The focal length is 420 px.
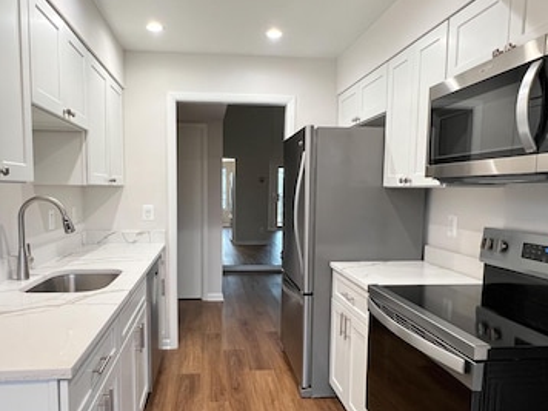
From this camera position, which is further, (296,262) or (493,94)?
(296,262)

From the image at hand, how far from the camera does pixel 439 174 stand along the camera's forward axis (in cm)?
194

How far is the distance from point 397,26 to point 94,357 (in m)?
2.51

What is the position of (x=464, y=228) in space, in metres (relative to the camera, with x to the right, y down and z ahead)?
(1.05, 0.14, 2.46)

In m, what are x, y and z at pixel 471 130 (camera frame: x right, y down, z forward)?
(0.77, -0.29, 1.76)

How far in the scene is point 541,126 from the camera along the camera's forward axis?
1.39 metres

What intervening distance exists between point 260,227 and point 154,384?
660 centimetres

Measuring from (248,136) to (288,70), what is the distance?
5.27 meters

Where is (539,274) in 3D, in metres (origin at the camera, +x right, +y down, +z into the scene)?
(1.04, 0.28, 1.74)

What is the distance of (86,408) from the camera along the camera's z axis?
1.24 metres

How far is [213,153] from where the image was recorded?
5.33m

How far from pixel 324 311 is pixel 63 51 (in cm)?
213

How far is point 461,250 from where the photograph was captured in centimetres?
249

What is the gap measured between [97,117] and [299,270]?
1.66m

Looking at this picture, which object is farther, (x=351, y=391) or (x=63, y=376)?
(x=351, y=391)

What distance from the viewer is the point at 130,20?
117 inches

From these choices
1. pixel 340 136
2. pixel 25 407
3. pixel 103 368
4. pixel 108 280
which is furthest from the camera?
pixel 340 136

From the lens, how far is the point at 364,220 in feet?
9.16

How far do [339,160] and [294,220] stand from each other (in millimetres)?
523

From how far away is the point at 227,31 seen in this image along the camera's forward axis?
10.5 feet

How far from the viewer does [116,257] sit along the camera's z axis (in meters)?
2.72

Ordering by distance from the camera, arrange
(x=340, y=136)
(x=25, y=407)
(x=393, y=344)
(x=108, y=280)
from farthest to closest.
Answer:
(x=340, y=136) → (x=108, y=280) → (x=393, y=344) → (x=25, y=407)

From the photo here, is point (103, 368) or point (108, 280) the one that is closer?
point (103, 368)
